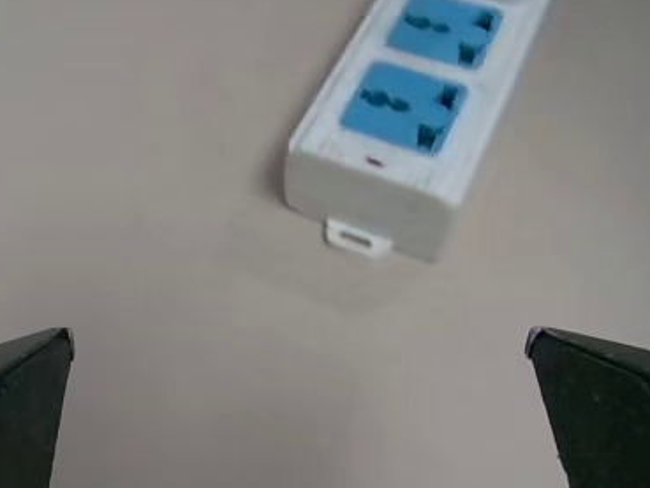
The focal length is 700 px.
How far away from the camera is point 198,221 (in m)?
0.240

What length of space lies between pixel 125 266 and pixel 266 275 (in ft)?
0.155

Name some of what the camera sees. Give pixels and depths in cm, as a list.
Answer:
- strip (427, 88): 23.1 cm

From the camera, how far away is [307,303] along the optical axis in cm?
22.4

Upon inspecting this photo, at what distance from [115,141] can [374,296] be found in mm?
114

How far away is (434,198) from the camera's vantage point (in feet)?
0.690

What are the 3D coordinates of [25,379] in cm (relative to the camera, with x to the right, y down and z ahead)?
(-3.5, 1.6, 7.7)

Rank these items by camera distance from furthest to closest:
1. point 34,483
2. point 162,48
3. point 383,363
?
point 162,48 → point 383,363 → point 34,483

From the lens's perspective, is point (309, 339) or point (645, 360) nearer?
point (645, 360)

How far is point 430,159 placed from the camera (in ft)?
0.710

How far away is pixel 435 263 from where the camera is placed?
234 mm

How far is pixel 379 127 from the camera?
0.222m

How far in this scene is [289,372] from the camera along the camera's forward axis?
20.8cm

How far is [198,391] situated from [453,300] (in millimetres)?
85

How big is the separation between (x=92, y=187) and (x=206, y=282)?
2.32 inches

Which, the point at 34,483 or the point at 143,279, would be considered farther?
the point at 143,279

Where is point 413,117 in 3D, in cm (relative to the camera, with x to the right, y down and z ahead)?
(2.7, -3.9, 22.4)

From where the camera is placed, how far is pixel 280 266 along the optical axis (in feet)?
0.758
